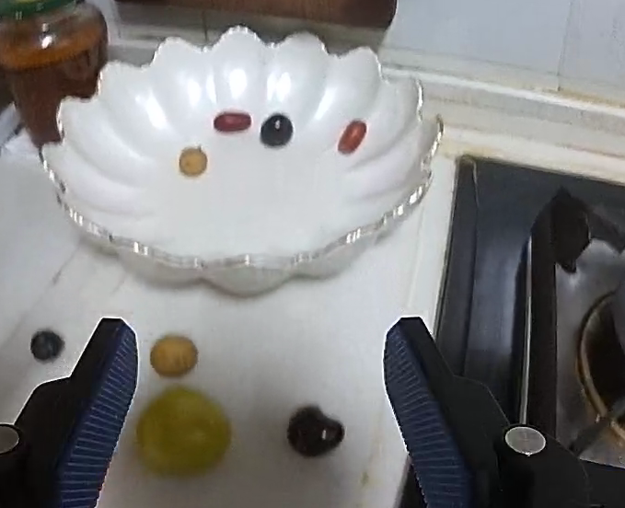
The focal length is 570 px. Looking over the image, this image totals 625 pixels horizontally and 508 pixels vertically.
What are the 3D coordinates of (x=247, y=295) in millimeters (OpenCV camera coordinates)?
(-42, 27, 367)

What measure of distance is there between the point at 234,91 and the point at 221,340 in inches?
9.75

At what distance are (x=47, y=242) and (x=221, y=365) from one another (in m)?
0.176

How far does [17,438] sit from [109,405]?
0.079 ft

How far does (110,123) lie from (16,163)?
11.2 cm

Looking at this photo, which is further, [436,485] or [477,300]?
[477,300]

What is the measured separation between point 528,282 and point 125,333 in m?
0.309

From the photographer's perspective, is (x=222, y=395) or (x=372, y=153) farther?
(x=372, y=153)

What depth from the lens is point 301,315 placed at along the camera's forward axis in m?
0.358

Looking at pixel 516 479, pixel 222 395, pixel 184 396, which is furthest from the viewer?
pixel 222 395

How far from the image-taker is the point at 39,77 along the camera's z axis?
403 mm

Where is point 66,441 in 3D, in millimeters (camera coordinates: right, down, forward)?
(-37, 30, 79)

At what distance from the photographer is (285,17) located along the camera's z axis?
1.479 feet

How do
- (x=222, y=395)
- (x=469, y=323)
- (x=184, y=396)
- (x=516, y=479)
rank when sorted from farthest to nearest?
(x=469, y=323) > (x=222, y=395) > (x=184, y=396) > (x=516, y=479)

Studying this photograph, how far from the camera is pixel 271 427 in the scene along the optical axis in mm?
303

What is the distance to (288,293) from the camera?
0.369 meters

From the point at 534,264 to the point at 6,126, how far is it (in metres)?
0.463

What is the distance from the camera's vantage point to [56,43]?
39.6cm

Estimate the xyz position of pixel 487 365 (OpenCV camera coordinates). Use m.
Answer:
(0.105, 0.069, 0.326)

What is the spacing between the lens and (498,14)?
1.418 feet

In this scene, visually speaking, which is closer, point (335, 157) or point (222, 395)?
point (222, 395)

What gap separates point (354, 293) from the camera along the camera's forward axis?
370 millimetres

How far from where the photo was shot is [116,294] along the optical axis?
0.365m
